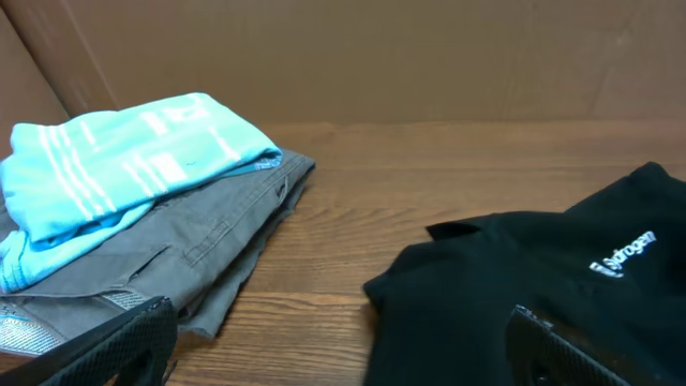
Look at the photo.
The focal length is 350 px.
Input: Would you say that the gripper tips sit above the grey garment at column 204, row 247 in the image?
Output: No.
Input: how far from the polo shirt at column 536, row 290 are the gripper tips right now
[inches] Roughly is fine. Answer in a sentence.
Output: It measures 9 inches.
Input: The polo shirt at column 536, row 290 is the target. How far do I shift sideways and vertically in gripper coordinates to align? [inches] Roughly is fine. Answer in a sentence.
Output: You'd move 6 inches right and 4 inches down.
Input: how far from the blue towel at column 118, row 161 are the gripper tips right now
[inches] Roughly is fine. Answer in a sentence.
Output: It measures 12 inches.
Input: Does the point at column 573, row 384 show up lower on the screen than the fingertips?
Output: Yes.
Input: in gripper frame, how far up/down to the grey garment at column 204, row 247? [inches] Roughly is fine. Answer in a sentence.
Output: Move 3 inches down.
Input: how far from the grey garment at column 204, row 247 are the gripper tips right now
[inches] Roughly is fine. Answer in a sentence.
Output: It measures 8 inches.
